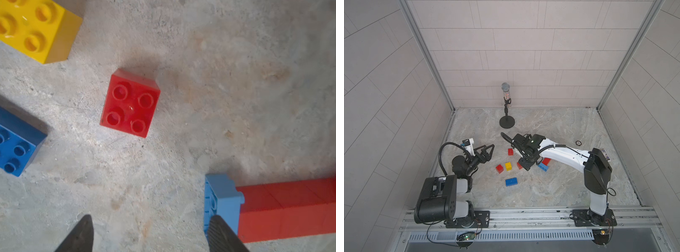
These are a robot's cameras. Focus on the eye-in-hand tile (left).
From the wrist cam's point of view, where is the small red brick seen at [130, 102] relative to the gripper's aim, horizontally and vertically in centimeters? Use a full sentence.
Aiming the tool tip at the small red brick seen at [130, 102] without moving forward requires 1.4 cm left and 3.7 cm up.

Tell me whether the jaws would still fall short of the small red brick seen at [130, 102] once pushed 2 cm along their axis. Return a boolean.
true

